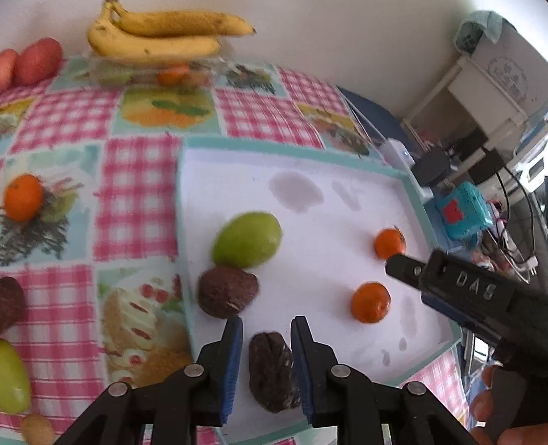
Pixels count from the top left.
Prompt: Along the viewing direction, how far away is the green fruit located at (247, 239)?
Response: Maybe 164 millimeters.

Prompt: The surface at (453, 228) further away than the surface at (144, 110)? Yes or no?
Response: yes

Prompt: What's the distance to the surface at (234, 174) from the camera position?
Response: Around 229 millimeters.

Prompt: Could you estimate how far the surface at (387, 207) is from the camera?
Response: Roughly 305 millimeters.

